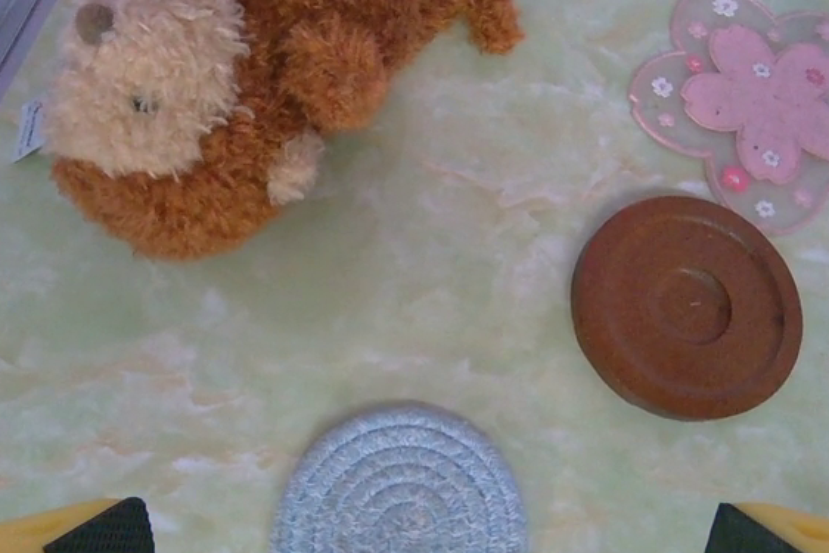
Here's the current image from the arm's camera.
> In photo terms, if a rope tied to the dark brown round coaster at pixel (x=686, y=305) is pulled rightwards, does the dark brown round coaster at pixel (x=686, y=305) move toward the centre or away from the centre?
away from the centre
> Which way should a virtual pan shift the view, right or left, so that the dark brown round coaster at pixel (x=686, y=305) drifts toward the centre?
right
> Without any mirroring error, which side of the gripper does the brown plush monkey show up on in the camera image, right or left?
left
> Suppose two copies of the pink flower coaster at pixel (x=767, y=106) slid sideways at the same speed in opposite directions. Which way, left or right, is the one that exits the photo last going?
left
